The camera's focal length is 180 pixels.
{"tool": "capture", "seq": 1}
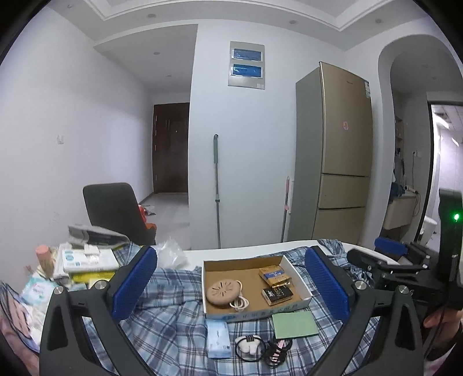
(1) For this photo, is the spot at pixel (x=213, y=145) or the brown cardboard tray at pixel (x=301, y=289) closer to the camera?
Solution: I'd say the brown cardboard tray at pixel (x=301, y=289).
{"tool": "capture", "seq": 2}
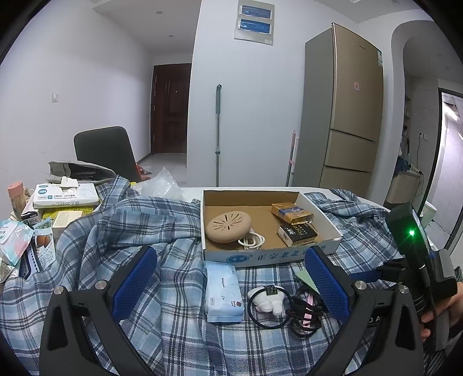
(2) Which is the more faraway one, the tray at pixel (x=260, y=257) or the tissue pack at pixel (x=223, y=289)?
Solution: My answer is the tray.
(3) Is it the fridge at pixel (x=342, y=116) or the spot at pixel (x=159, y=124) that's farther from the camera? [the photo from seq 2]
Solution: The spot at pixel (x=159, y=124) is further.
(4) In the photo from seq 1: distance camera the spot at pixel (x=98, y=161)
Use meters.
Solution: It's about 1.78 meters away.
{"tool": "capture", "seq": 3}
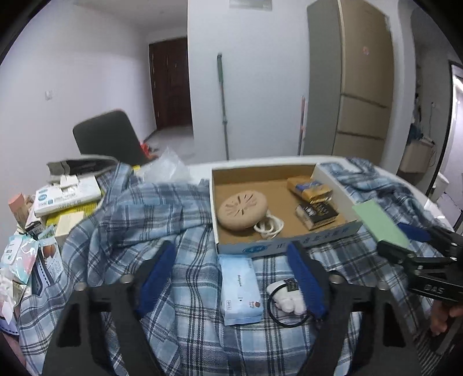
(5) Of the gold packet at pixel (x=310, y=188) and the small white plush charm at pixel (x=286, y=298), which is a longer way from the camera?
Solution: The farther one is the gold packet.
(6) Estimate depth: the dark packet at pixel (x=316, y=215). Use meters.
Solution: I'd say 0.26 meters.
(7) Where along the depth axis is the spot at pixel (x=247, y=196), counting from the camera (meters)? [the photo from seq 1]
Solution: About 1.57 meters.
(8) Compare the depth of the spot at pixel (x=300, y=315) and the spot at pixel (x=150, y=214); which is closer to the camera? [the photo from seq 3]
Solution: Pretty sure it's the spot at pixel (x=300, y=315).
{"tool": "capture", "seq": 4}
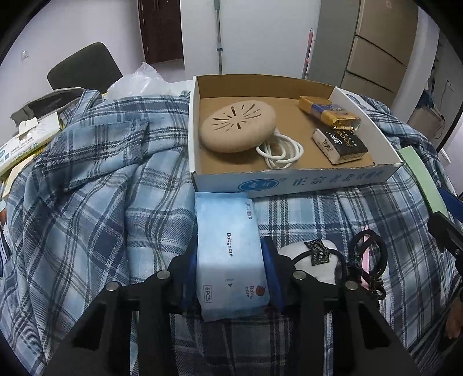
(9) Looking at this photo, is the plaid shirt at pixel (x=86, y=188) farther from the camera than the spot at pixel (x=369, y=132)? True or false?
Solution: false
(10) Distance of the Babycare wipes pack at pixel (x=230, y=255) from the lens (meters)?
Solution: About 0.10 meters from the camera.
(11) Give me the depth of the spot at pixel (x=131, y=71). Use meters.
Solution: 2.21 meters or so.
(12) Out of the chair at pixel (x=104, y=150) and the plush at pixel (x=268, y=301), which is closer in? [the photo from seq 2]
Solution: The plush is nearer the lens.
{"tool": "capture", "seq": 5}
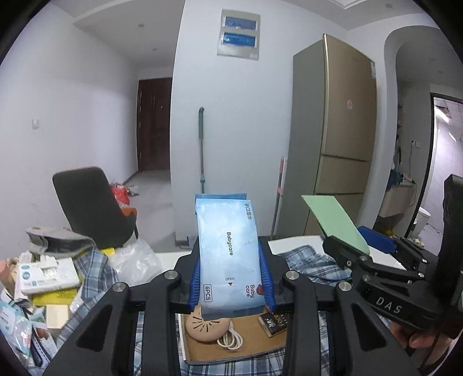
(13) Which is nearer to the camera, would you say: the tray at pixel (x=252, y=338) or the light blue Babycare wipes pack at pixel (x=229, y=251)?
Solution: That's the light blue Babycare wipes pack.
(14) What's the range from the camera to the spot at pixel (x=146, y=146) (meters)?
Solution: I'd say 3.58 meters.
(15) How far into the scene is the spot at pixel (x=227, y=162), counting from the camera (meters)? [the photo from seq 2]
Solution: I'd say 1.47 meters.
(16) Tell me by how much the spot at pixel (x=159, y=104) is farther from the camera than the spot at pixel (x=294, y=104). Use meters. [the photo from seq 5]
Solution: 2.06 meters farther.
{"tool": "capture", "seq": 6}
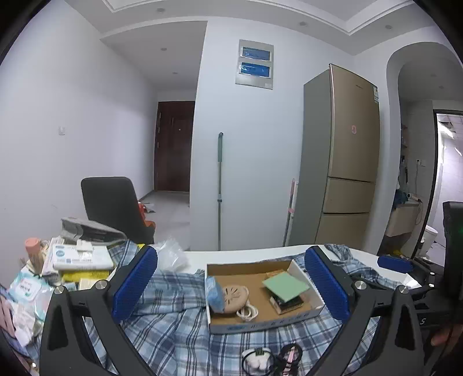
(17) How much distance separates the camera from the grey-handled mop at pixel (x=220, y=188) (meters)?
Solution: 1.46 meters, roughly.
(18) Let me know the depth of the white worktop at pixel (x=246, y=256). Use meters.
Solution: 0.56 meters.
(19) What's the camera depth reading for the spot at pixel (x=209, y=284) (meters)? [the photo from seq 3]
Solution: Its depth is about 0.18 meters.
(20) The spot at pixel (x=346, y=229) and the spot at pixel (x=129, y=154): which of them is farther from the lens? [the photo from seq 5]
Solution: The spot at pixel (x=129, y=154), it's more distant.
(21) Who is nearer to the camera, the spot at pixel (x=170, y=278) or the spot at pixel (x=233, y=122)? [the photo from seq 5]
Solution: The spot at pixel (x=170, y=278) is nearer the lens.
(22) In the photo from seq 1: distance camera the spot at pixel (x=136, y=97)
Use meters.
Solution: Roughly 2.63 meters from the viewpoint.
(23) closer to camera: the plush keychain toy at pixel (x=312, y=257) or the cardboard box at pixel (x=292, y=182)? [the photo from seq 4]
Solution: Looks like the plush keychain toy.
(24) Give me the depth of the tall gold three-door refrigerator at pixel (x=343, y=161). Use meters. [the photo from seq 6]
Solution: It's about 1.01 meters away.
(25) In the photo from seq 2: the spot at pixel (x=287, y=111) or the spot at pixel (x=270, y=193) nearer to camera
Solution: The spot at pixel (x=270, y=193).
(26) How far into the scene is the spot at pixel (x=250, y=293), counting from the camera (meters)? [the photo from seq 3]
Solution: Its depth is about 0.17 meters.
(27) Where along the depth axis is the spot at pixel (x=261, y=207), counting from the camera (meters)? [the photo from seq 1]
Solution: About 1.61 meters.
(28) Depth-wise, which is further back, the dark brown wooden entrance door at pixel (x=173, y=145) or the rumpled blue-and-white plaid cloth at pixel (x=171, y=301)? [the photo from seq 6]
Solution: The dark brown wooden entrance door is more distant.
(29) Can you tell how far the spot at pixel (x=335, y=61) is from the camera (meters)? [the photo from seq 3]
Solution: It's roughly 0.72 meters from the lens.
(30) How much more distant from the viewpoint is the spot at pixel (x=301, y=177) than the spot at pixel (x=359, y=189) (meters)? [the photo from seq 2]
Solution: The spot at pixel (x=301, y=177) is farther by 0.26 meters.
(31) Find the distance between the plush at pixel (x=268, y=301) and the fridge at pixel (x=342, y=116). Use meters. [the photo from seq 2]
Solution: Close to 1.17 meters.
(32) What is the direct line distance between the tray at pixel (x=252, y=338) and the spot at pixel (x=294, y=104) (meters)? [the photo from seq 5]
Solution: My estimate is 1.46 meters.
